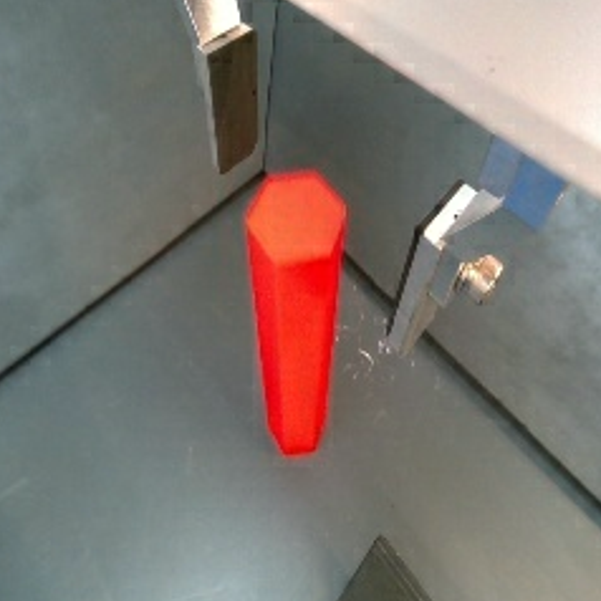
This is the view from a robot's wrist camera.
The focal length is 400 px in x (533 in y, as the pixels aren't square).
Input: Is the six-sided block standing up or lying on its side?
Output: It is standing upright.
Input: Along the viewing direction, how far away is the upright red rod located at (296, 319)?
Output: Depth: 0.170 m.
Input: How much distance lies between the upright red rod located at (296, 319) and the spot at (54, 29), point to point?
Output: It's about 0.279 m.
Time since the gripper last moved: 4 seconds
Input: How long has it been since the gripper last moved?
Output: 4 seconds
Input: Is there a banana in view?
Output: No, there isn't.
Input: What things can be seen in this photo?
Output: A red six-sided block, grey panels and floor, metal gripper fingers, a piece of blue tape and a pale surface at the top right.
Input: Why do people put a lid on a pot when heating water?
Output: A lid traps heat and steam, so the water boils faster.
